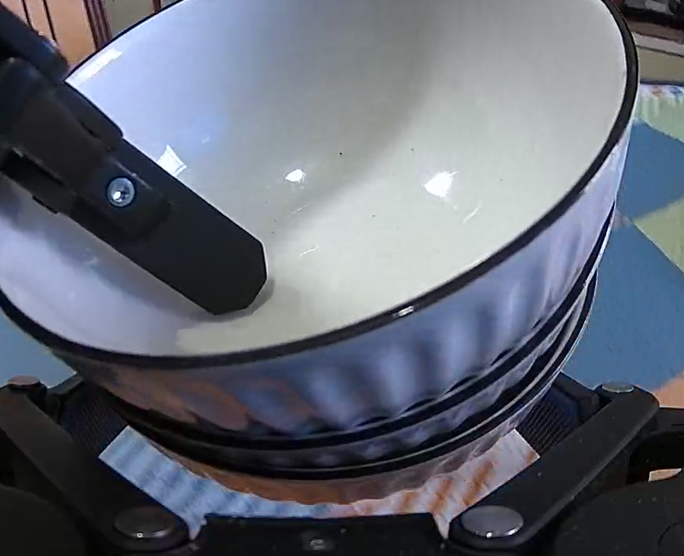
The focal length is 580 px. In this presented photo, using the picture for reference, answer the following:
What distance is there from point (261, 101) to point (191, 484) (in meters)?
0.188

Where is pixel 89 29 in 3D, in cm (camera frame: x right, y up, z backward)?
(-36.4, 35.2, -73.3)

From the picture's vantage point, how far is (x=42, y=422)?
75 mm

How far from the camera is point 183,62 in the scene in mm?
133

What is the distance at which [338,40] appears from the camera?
0.446ft

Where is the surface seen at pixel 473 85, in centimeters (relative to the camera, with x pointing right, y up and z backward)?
(2.9, 4.2, -12.3)

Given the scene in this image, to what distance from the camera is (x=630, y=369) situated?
28.4cm

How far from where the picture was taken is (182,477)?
259mm

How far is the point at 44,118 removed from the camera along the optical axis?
0.252 ft

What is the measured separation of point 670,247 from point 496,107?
0.303m

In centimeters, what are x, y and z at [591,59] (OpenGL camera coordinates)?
(4.4, 3.7, -9.0)

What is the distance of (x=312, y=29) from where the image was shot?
0.446 ft

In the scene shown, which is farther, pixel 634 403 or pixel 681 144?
pixel 681 144

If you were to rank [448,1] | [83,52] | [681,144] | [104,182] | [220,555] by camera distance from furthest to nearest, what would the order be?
[83,52] → [681,144] → [448,1] → [104,182] → [220,555]

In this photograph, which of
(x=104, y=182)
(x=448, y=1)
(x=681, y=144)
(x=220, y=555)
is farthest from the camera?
(x=681, y=144)

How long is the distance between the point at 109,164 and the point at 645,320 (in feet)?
1.024

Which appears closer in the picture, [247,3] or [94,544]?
[94,544]

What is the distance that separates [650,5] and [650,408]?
1359 mm

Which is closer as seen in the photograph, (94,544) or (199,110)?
(94,544)

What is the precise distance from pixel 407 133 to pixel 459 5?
3.3 cm

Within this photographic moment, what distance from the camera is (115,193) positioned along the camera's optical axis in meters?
0.082

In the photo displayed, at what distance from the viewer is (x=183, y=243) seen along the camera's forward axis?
0.092 meters
